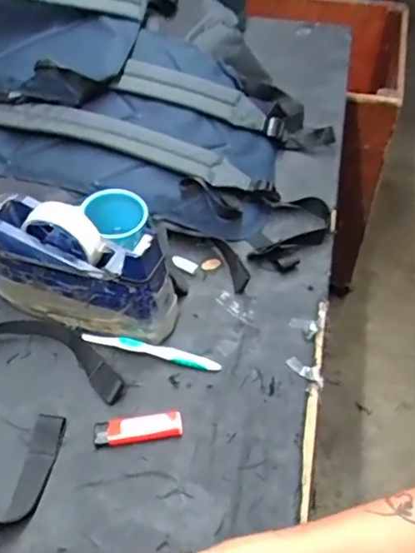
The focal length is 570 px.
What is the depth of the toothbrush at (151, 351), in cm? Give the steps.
Opposite edges: (84, 333), (221, 367)
Real span across the line of sight ≈ 14.8 cm
Apparent span = √((221 − 84)² + (367 − 333)²) = 141 px
Distance = focal length × real span ÷ apparent span = 570 × 14.8 ÷ 141 = 59.8 cm
